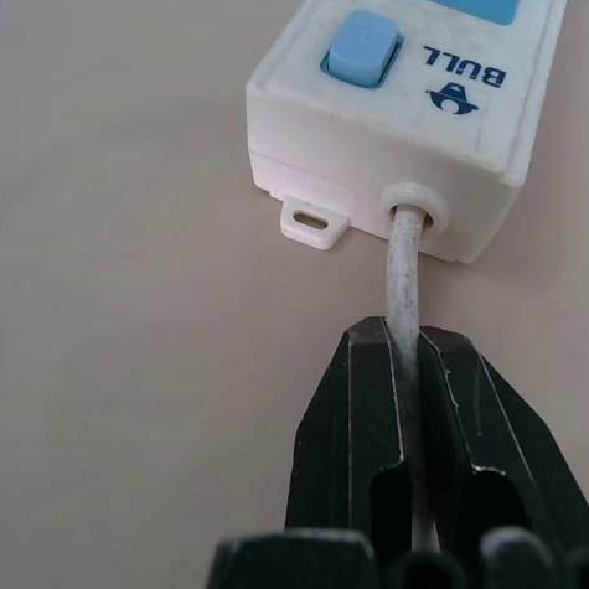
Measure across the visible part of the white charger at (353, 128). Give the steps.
Actual size ≈ 6.0 cm
Edges: (248, 128), (536, 128)
Size in pixels = 536 - 248 = 288 px
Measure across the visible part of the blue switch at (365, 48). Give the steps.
Actual size ≈ 1.2 cm
Edges: (336, 37), (392, 60)
Size in pixels = sqrt((392 - 336)^2 + (60 - 37)^2) = 61 px
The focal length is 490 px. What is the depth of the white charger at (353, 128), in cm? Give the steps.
Depth = focal length * actual size / size in pixels = 490 * 6.0 / 288 = 10.2 cm
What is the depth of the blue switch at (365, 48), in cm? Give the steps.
Depth = focal length * actual size / size in pixels = 490 * 1.2 / 61 = 9.6 cm
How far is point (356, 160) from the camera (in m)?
0.101
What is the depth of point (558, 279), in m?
0.128
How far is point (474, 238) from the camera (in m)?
0.109
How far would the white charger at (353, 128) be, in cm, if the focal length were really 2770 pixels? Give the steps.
Depth = focal length * actual size / size in pixels = 2770 * 6.0 / 288 = 57.7 cm
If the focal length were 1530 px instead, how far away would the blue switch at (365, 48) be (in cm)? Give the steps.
Depth = focal length * actual size / size in pixels = 1530 * 1.2 / 61 = 30.1 cm
